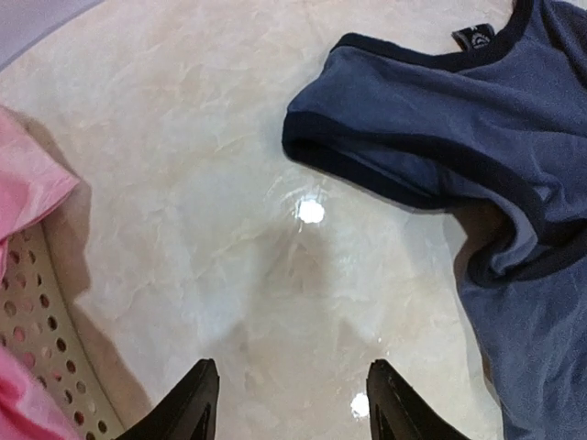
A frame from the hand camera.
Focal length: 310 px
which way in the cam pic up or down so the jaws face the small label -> up
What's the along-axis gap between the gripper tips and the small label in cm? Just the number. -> 14.7
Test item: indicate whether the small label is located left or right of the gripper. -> right
